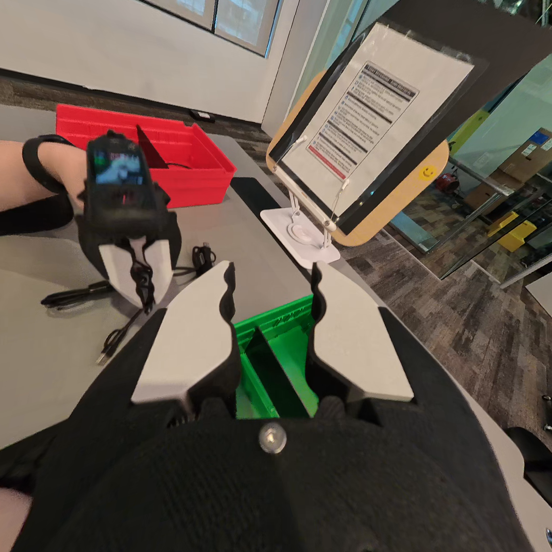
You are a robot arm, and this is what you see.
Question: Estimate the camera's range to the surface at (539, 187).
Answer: approximately 4.15 m

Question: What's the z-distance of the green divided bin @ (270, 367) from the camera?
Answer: approximately 0.32 m

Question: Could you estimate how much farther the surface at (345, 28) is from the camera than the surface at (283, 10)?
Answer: approximately 0.62 m

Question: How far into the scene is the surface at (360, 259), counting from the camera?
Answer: approximately 2.14 m

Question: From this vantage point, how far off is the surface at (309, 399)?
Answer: approximately 0.37 m

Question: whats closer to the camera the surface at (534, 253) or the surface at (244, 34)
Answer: the surface at (244, 34)

